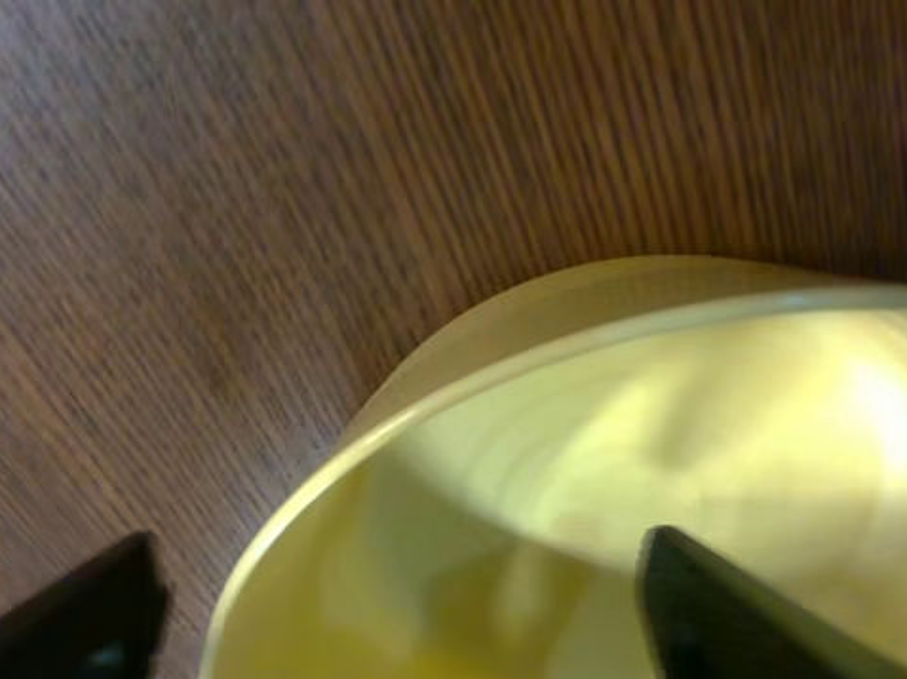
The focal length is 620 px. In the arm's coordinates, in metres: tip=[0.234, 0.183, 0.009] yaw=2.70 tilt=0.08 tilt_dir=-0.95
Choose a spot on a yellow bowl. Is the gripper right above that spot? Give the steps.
Yellow bowl: at (763, 406)
Where the gripper would land: (411, 494)
Gap right in the picture ≈ 0.058 m
Gap up in the picture ≈ 0.020 m
Picture right, in the arm's axes = (cos(yaw), sin(yaw)) = (cos(2.70), sin(2.70)) = (-0.904, 0.427)
Picture up, in the arm's axes = (-sin(yaw), cos(yaw)) = (-0.427, -0.904)
Move = gap right · picture right + gap up · picture up = 0.058 · (-0.904, 0.427) + 0.020 · (-0.427, -0.904) = (-0.061, 0.007) m
Goal = tip + move = (0.234, 0.183) + (-0.061, 0.007) = (0.173, 0.190) m
Length of the move = √((-0.061)² + 0.007²) = 0.061 m
Lined up (within 0.02 m)? 0.061 ≥ 0.02, so no
